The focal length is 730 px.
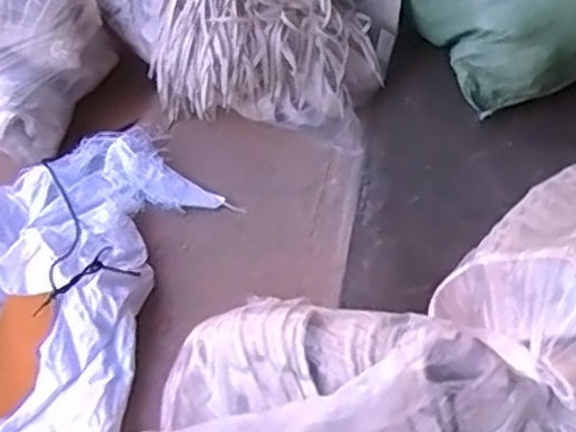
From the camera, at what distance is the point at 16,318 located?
1.002 metres

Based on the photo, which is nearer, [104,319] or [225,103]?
[104,319]

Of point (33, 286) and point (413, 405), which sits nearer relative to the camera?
point (413, 405)

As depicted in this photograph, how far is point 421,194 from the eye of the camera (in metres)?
1.159

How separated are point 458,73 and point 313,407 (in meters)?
0.707

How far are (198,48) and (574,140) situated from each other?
26.57 inches

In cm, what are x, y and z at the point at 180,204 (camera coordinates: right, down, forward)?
(-16.7, -2.0, 116.6)

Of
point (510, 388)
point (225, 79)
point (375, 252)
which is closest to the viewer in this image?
point (510, 388)

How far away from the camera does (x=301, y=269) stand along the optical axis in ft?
3.538

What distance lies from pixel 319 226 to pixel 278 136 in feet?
0.787

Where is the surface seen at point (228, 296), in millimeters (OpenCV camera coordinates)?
(-82, 111, 1049)

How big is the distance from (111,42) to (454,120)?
0.638m

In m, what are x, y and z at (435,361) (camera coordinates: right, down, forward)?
(0.154, 0.148, 0.764)

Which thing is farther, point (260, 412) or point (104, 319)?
point (104, 319)

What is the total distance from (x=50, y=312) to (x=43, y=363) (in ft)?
0.211

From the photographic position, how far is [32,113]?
1.210m

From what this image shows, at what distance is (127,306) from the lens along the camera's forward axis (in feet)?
3.254

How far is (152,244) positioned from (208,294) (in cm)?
12.9

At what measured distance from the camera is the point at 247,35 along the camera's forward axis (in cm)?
121.3

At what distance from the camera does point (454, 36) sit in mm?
1264

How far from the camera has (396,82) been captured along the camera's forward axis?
4.421 ft

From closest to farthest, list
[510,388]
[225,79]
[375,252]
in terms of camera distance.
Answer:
[510,388] → [375,252] → [225,79]

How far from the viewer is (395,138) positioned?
125.6 centimetres
